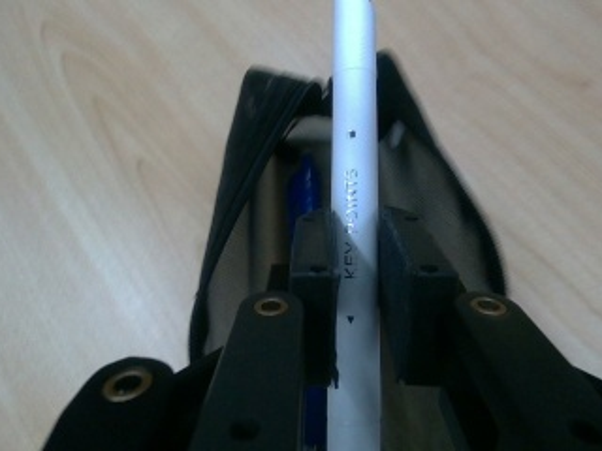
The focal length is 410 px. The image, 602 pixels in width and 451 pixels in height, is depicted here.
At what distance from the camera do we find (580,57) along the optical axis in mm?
229

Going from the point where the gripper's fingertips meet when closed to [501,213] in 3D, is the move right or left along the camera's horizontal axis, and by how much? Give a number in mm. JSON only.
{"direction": "right", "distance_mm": 88}

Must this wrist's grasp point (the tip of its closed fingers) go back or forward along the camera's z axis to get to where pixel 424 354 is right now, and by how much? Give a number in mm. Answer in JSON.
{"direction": "back", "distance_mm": 36}

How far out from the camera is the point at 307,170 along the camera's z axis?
20.4 cm

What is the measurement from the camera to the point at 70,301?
19.7 centimetres

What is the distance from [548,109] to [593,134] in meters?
0.026

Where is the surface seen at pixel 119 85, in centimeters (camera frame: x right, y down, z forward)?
(-10.3, -8.0, 23.5)

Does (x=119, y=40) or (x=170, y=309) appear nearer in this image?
(x=170, y=309)

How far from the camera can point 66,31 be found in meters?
0.249

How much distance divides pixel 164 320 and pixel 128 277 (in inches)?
1.11

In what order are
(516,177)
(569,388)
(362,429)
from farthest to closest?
(516,177), (362,429), (569,388)

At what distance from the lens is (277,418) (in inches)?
1.99

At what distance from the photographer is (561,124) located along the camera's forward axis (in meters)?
0.216

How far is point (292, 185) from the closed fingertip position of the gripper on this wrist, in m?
0.097

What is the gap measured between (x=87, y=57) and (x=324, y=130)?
14.8 cm

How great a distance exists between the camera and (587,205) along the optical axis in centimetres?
20.0

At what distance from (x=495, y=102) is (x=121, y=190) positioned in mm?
207

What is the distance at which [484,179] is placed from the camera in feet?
0.680

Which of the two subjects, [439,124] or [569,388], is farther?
[439,124]

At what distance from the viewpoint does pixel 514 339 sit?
62mm

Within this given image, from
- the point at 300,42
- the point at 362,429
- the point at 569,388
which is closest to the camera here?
the point at 569,388

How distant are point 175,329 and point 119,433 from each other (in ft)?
0.472

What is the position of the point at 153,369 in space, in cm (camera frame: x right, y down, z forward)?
(-2.2, 2.2, 6.3)

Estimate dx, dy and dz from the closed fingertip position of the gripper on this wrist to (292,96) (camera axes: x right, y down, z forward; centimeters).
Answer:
(-1.6, -5.4, 3.8)

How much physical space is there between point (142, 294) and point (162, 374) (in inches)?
5.72

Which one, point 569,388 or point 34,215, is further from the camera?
point 34,215

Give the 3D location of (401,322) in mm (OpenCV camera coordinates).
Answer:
(20, 19, 80)
